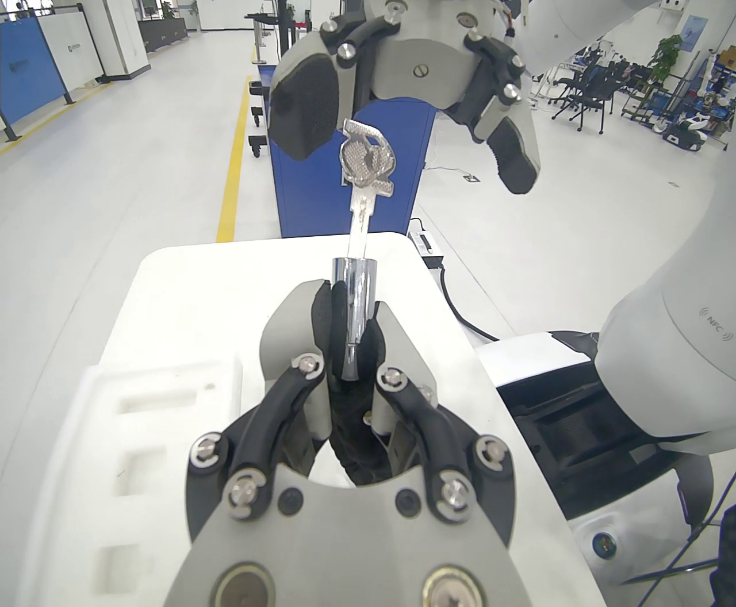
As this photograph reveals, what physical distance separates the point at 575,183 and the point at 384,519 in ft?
11.58

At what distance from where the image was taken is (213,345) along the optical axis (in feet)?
1.45

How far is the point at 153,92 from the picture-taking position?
3.71 m

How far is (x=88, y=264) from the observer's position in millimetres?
1381

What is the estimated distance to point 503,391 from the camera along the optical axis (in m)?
0.71

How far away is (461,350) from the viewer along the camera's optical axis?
18.29 inches

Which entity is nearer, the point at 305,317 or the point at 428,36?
the point at 305,317

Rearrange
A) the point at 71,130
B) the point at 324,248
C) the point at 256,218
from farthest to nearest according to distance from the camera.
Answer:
the point at 71,130 > the point at 256,218 > the point at 324,248

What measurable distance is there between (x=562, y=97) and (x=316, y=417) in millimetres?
6624

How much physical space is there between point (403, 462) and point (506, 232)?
2.18 meters

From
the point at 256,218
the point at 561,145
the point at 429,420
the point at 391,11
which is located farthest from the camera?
the point at 561,145

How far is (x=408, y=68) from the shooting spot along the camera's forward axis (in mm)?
147

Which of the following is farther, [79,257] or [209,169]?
[209,169]

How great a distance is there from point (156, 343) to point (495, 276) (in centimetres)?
163.4

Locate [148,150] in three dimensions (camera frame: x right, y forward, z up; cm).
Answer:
(-183.0, 234.9, 142.0)

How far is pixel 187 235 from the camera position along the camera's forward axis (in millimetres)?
1588

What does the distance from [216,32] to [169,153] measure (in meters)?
5.94

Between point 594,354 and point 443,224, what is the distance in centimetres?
136.3

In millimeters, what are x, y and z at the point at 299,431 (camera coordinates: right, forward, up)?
(-16, 83, -38)

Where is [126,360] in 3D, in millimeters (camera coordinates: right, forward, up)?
(-349, 409, -81)

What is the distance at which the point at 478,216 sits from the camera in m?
2.02

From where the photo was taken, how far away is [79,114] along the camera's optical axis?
3.08m

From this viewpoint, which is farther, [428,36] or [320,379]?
[428,36]
